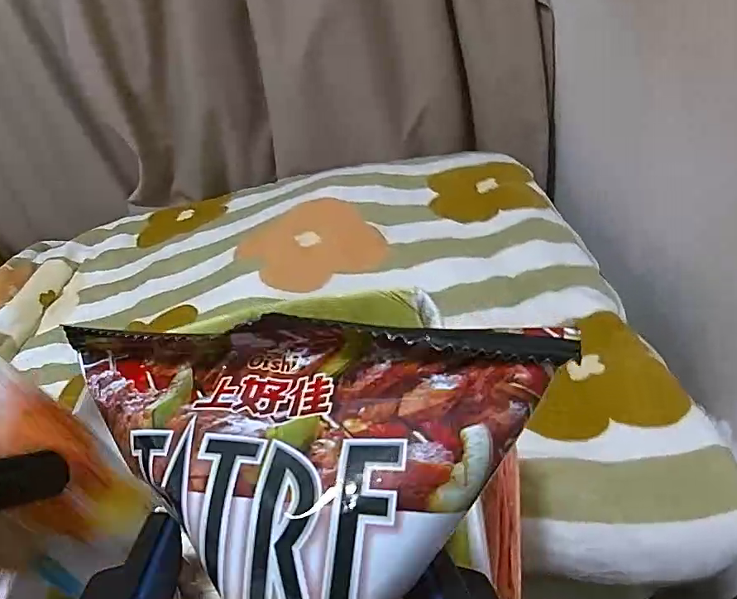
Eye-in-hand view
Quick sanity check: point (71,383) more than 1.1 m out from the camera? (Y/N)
N
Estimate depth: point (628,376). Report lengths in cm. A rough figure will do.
53 cm
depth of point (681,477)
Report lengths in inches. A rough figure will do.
16 in
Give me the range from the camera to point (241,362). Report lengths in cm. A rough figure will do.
11 cm
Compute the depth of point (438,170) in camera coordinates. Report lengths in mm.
1149 mm
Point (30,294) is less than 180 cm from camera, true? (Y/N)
Y
